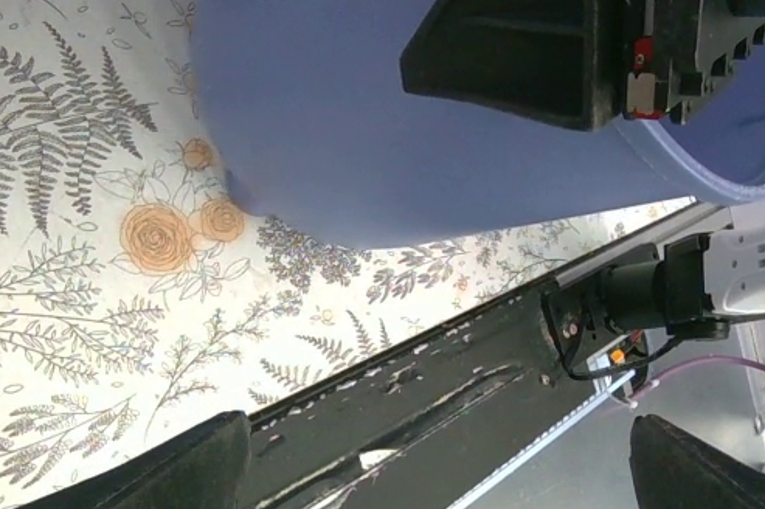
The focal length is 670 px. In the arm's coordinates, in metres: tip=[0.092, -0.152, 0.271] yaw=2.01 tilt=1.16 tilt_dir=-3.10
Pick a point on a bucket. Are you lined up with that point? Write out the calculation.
Bucket: at (385, 168)
Spot straight below the gripper: (106, 422)
Offset right in the picture ≈ 0.065 m
Offset up in the picture ≈ 0.111 m
Picture right, in the arm's axes = (cos(yaw), sin(yaw)) = (cos(2.01), sin(2.01)) = (-0.425, 0.905)
Picture up, in the arm's axes = (-sin(yaw), cos(yaw)) = (-0.905, -0.425)
Move = offset right × picture right + offset up × picture up = 0.065 × (-0.425, 0.905) + 0.111 × (-0.905, -0.425) = (-0.128, 0.012) m
Goal = tip + move = (0.092, -0.152) + (-0.128, 0.012) = (-0.036, -0.140) m
Distance to move = √((-0.128)² + 0.012²) = 0.129 m
Lined up (within 0.02 m)? 0.129 ≥ 0.02, so no
